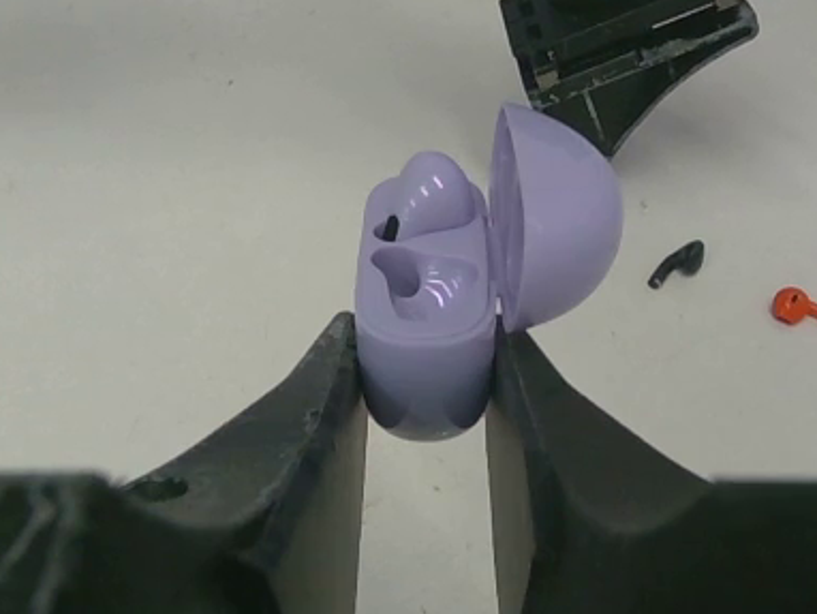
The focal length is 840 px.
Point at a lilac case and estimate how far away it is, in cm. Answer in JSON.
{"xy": [531, 255], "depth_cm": 11.1}
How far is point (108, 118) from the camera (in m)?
0.44
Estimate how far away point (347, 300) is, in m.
0.36
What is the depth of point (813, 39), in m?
0.57
